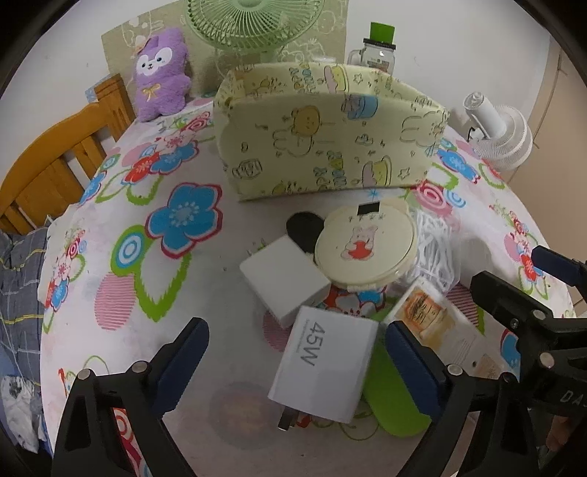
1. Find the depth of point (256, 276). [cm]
approximately 13.7 cm
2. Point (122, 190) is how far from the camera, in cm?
approximately 22.4 cm
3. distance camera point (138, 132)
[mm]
approximately 327 mm
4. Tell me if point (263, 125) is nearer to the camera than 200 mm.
yep
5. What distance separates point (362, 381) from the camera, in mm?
approximately 96 mm
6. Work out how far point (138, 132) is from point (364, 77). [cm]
approximately 43.1 cm
